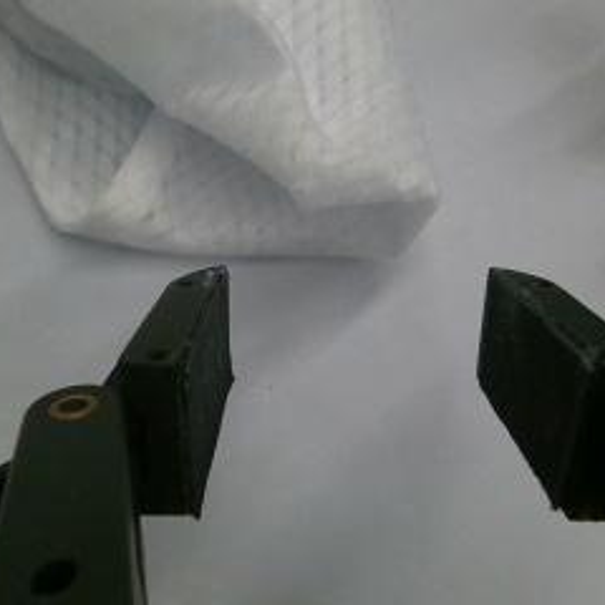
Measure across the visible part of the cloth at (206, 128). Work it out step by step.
Real size ≈ 11.0 cm
Endpoints: (1, 128), (417, 128)
Size in pixels = 417 - 1 = 416 px
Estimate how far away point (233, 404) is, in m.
0.140
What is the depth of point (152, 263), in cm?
14.7
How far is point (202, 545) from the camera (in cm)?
12.5
